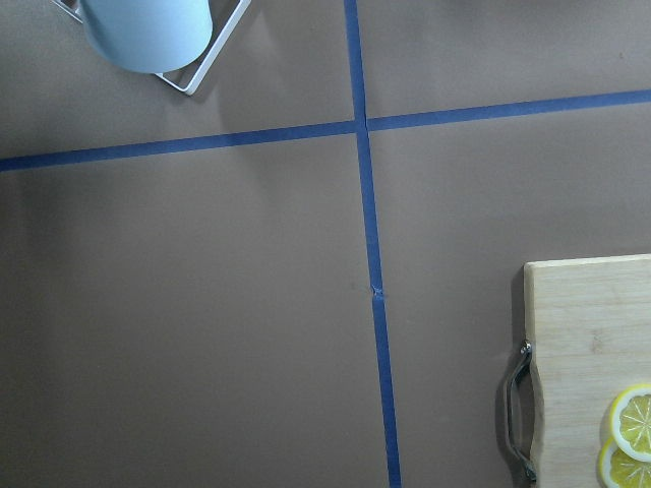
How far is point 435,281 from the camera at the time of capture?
1.249ft

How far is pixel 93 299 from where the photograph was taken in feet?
1.275

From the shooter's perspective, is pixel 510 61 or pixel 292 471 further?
pixel 292 471

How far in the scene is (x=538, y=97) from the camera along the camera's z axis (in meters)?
0.368

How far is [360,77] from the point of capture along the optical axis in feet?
1.215

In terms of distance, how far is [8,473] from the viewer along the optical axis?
15.80 inches

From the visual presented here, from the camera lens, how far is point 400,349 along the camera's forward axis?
0.386 m

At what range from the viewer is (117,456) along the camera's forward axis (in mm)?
398

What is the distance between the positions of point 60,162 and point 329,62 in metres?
0.230

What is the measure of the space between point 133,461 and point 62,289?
0.512 feet

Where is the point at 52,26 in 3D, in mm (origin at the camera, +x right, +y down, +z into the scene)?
(-217, -175, 373)

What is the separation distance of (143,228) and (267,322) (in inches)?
4.95

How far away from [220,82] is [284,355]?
225 millimetres

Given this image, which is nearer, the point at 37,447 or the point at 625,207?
the point at 625,207

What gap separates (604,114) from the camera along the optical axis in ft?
1.206

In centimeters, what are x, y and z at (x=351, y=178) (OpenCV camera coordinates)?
(2.0, -5.4, 37.6)

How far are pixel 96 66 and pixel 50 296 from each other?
190mm

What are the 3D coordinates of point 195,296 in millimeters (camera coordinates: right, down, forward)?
(-106, 40, 386)

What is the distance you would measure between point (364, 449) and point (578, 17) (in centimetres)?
38.3

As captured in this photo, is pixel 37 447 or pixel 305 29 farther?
pixel 37 447

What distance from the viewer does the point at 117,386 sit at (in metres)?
0.394
